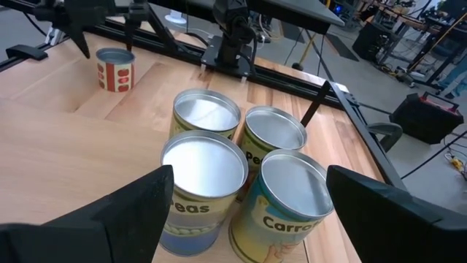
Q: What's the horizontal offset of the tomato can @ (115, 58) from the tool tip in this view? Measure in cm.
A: 22.3 cm to the left, approximately.
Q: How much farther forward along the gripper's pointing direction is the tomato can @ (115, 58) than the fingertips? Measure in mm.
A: About 352 mm.
